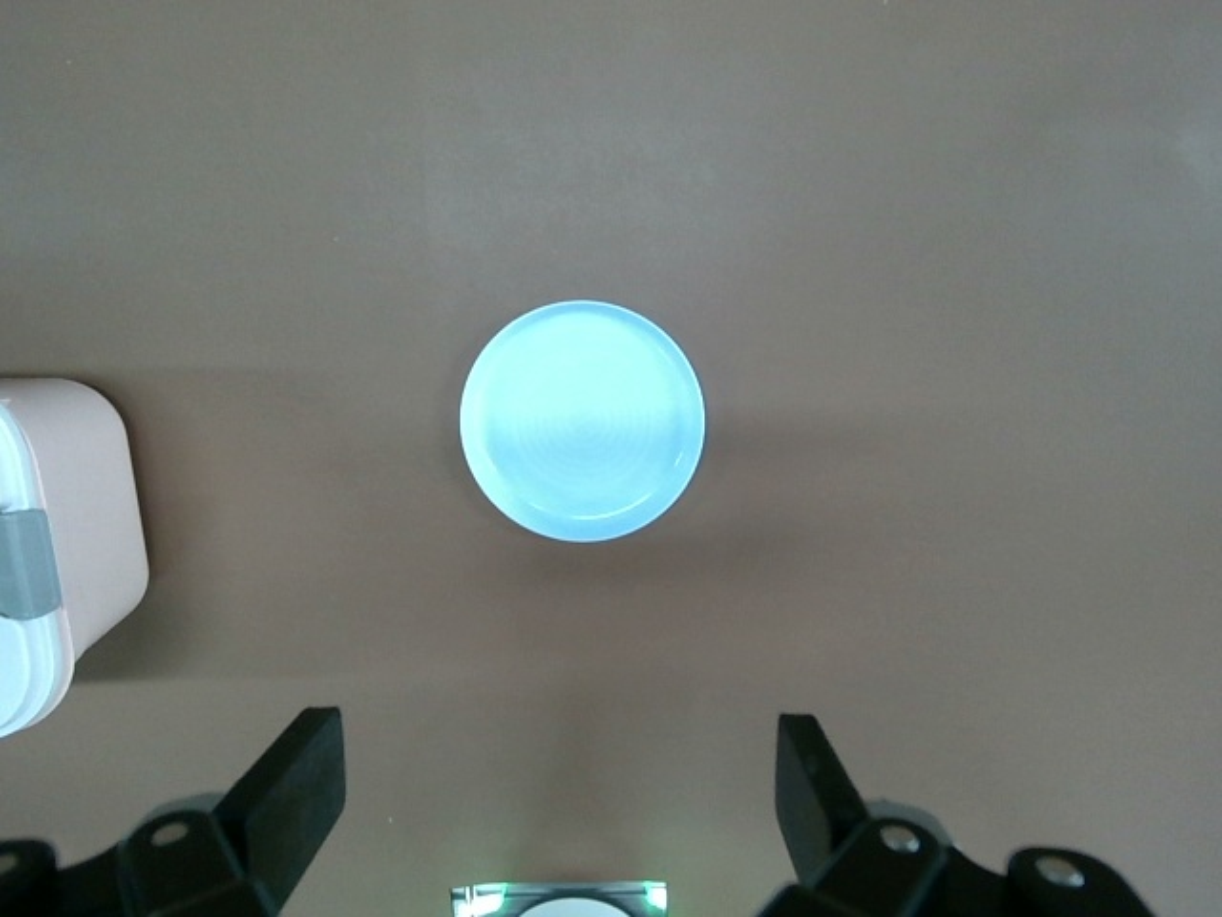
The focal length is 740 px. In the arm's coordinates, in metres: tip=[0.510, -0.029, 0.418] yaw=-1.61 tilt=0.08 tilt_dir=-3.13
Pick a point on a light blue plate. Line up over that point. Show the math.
Light blue plate: pixel (585, 423)
Where the gripper would land: (594, 432)
Error right in the picture ≈ -0.007 m
Error up in the picture ≈ 0.007 m
Picture right, in the arm's axes = (cos(yaw), sin(yaw)) = (cos(-1.61), sin(-1.61)) = (-0.039, -0.999)
Picture up, in the arm's axes = (-sin(yaw), cos(yaw)) = (0.999, -0.039)
Move = error right × picture right + error up × picture up = -0.007 × (-0.039, -0.999) + 0.007 × (0.999, -0.039) = (0.007, 0.007) m
Goal = tip + move = (0.510, -0.029) + (0.007, 0.007) = (0.517, -0.022) m
Distance to move = √(0.007² + 0.007²) = 0.010 m
Lined up already (within 0.02 m)? 0.010 < 0.02, so yes
